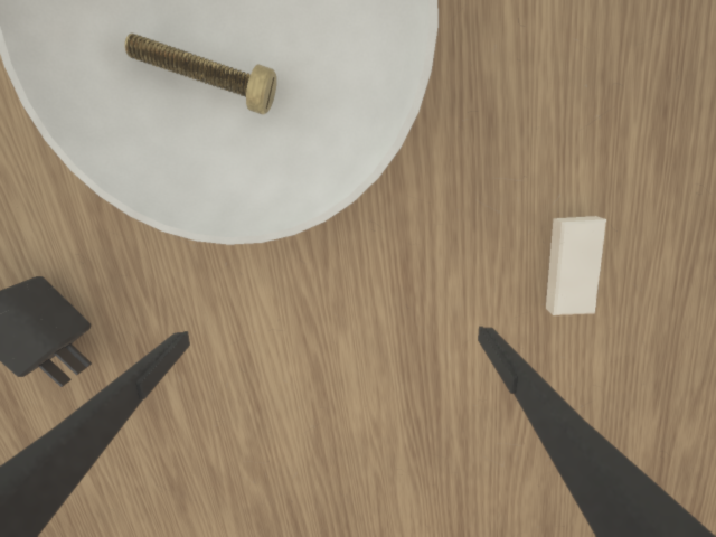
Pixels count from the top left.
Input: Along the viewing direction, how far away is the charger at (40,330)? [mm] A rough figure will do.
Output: 193
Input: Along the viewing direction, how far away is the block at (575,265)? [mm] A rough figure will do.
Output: 191
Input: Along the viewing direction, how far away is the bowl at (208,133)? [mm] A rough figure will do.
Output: 185
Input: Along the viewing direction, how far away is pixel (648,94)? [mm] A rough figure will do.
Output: 177
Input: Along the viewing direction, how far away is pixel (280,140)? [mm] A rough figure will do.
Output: 184
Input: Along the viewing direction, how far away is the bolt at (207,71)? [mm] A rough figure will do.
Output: 162
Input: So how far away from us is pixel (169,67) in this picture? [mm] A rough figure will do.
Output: 163
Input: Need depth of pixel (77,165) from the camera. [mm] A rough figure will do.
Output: 153
